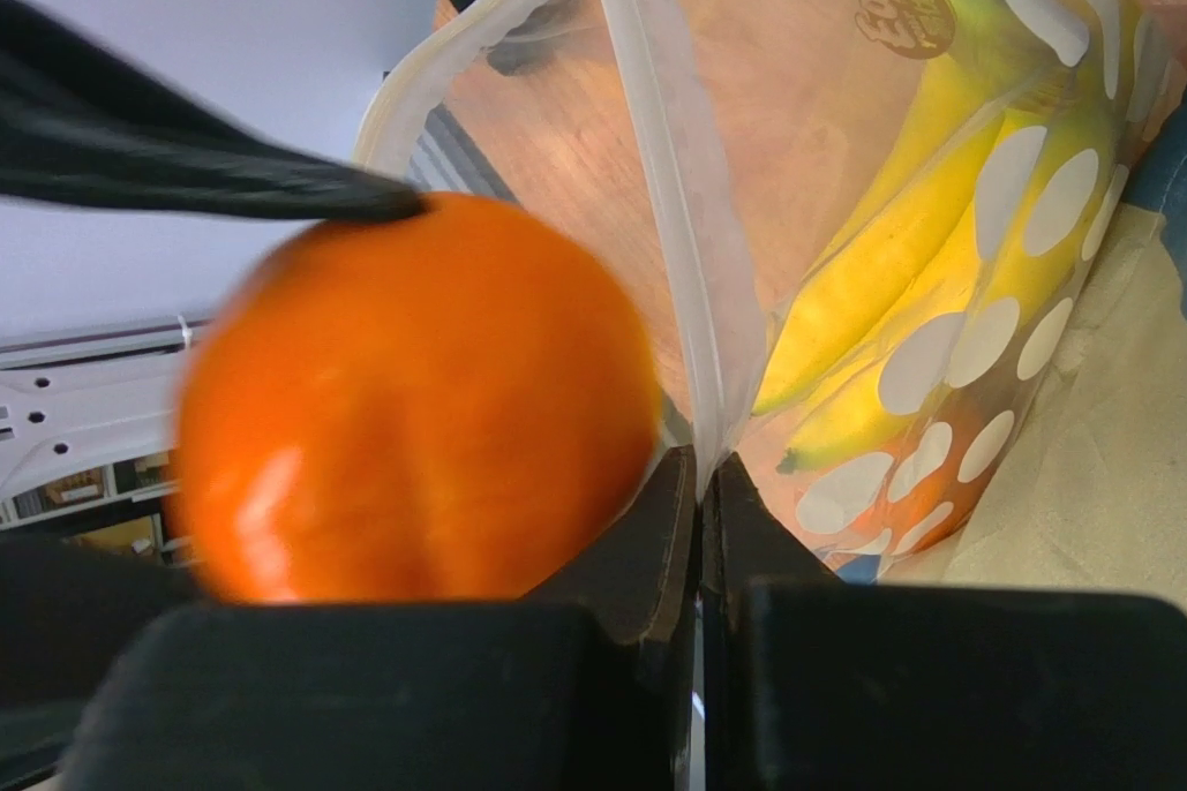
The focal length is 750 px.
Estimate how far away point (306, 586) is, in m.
0.11
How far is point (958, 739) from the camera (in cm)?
3.0
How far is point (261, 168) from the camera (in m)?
0.11
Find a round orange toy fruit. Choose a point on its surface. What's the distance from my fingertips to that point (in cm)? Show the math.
Where the fingertips would meet: at (695, 459), depth ≈ 14.9 cm
Round orange toy fruit: at (423, 400), depth ≈ 10.9 cm
Ahead = object depth - fingertip depth = 10.9 - 14.9 = -4.0 cm
Right of the fingertips ≈ -4.0 cm
Down from the fingertips ≈ -1.3 cm
Total distance = √(ahead² + right² + down²) = √((-4.0)² + (-4.0)² + (-1.3)²) = 5.8 cm
